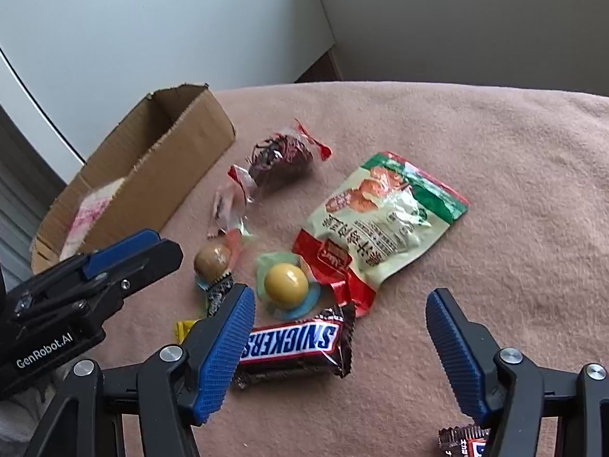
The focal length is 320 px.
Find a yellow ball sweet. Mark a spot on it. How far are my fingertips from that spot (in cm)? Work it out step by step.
Where the fingertips would meet: pixel (338, 299), depth ~ 12.9 cm
Yellow ball sweet: pixel (284, 283), depth ~ 17.4 cm
Forward = object depth - fingertip depth = 17.4 - 12.9 = 4.5 cm
Right of the fingertips ~ -2.9 cm
Down from the fingertips ~ 0.4 cm
Total distance = sqrt(forward**2 + right**2 + down**2) = sqrt(4.5**2 + (-2.9)**2 + 0.4**2) = 5.4 cm
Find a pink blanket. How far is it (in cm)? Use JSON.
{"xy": [600, 240], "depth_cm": 13.4}
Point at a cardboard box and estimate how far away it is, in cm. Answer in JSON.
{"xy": [175, 133], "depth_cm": 24.6}
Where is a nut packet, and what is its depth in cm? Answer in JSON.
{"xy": [391, 210], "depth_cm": 18.4}
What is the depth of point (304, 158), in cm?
23.3
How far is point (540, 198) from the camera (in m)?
0.17
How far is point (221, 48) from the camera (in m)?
0.48
